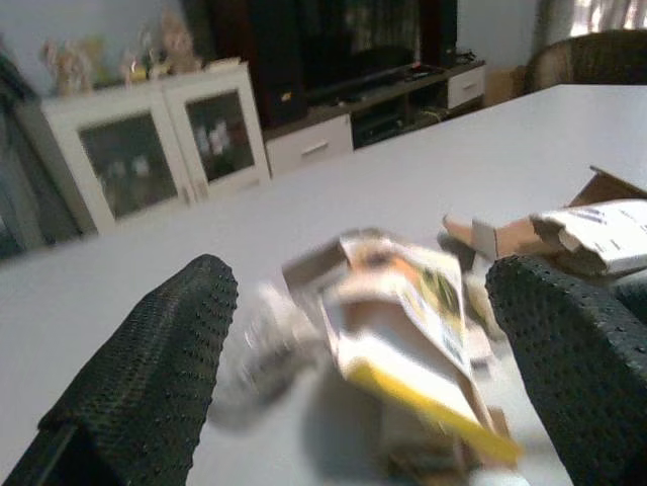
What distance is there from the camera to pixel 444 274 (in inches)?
11.81

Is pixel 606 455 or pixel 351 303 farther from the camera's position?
pixel 351 303

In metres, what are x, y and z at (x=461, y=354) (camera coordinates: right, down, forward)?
(0.077, 0.065, 0.233)

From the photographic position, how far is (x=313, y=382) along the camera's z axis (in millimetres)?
301

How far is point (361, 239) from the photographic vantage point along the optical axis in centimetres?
36.2

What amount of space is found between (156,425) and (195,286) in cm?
2.8

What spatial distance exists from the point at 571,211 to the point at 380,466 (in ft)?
0.931

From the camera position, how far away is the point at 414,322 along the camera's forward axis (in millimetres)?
217

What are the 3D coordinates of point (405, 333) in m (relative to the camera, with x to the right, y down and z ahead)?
(0.042, 0.049, 0.218)

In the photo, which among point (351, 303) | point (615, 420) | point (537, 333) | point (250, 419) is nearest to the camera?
point (615, 420)

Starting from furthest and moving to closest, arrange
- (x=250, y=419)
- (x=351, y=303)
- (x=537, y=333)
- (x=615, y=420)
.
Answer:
(x=250, y=419), (x=351, y=303), (x=537, y=333), (x=615, y=420)

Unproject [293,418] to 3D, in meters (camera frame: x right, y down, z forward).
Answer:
(-0.023, 0.120, 0.276)

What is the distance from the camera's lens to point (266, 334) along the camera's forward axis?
0.865ft

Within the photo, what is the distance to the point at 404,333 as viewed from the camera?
0.218m

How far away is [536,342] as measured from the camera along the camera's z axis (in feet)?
0.271

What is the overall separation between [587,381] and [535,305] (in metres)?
0.019

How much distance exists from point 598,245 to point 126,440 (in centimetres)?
37.6

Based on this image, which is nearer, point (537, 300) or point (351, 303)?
point (537, 300)

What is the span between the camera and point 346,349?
0.200m

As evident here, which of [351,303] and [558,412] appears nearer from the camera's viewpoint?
[558,412]

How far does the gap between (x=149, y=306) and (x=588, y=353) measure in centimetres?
7.7

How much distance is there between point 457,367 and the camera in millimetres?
220

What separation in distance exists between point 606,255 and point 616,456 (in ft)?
1.053
